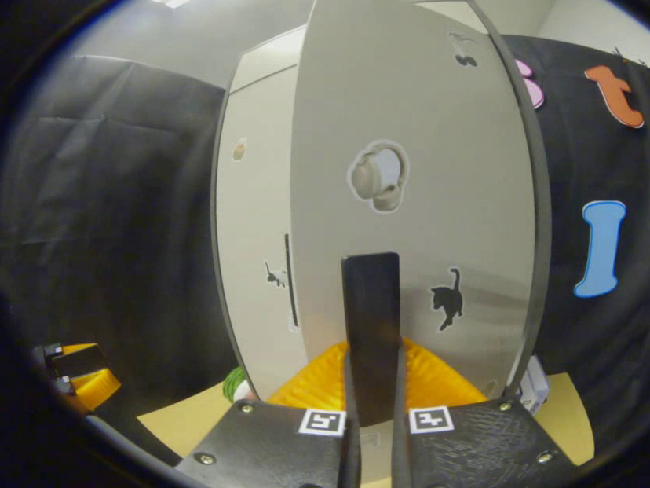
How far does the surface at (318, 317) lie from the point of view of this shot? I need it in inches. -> Depth: 5.8 in.
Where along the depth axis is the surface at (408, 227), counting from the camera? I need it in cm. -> Roughly 14.8 cm from the viewpoint.
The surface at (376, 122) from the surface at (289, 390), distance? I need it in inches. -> Around 6.9 in, point to point.
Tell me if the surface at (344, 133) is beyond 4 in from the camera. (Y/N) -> Y
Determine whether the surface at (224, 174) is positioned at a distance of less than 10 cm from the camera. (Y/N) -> N
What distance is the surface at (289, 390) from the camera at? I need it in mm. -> Roughly 96 mm from the viewpoint.
